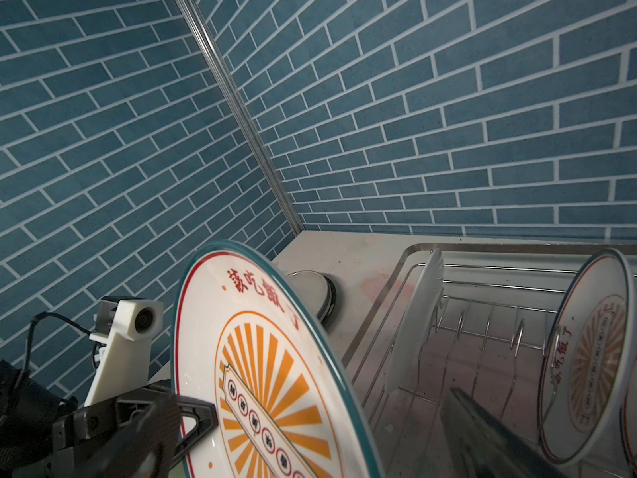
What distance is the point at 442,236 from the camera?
62.9 centimetres

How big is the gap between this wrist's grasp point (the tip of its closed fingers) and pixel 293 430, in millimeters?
40

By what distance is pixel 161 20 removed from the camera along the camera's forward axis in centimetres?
70.0

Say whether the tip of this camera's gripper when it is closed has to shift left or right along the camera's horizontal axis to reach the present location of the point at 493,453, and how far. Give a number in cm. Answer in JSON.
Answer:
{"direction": "right", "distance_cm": 5.1}

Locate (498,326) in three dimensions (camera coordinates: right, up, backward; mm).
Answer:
(265, -122, -406)

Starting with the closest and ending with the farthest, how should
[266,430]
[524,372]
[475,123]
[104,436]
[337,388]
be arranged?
1. [337,388]
2. [266,430]
3. [104,436]
4. [524,372]
5. [475,123]

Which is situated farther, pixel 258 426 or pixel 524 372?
pixel 524 372

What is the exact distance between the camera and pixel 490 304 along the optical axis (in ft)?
1.443

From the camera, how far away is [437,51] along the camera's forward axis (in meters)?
0.471

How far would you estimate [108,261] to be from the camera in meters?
0.626

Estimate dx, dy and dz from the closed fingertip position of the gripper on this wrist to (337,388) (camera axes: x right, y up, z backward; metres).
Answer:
(0.011, 0.012, 0.012)

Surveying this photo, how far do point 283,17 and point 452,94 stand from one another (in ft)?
1.292

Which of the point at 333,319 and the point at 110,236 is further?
the point at 110,236

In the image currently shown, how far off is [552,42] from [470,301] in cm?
36.0

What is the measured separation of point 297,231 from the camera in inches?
40.00

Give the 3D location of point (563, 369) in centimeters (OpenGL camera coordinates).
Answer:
(26.5, -13.3, -29.8)

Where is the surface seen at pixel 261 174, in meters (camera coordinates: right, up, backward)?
(-0.195, 0.203, -0.921)

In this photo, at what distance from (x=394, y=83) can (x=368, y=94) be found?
0.195ft

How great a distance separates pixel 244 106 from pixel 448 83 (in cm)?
59.1

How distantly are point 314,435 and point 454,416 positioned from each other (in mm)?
55

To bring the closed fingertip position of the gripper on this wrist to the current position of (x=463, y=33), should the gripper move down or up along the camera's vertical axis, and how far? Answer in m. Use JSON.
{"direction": "up", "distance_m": 0.352}

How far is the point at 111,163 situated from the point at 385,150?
0.649m

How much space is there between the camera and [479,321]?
42.7 centimetres

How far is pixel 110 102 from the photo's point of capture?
624 millimetres

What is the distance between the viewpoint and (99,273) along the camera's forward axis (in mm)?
614

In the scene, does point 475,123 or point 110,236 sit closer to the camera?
point 475,123

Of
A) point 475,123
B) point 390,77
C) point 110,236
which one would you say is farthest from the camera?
point 110,236
